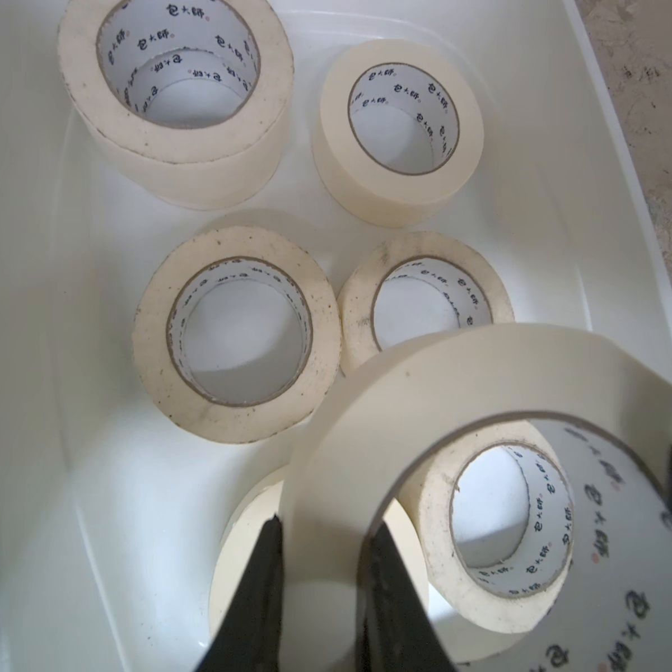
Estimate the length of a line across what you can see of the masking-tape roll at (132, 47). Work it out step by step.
Real span: about 10.2 cm
Opposite edges: (74, 104), (288, 104)
Apparent span = 288 - 74 = 214 px
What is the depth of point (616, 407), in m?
0.084
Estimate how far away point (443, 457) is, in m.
0.219
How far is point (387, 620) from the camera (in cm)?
6.5
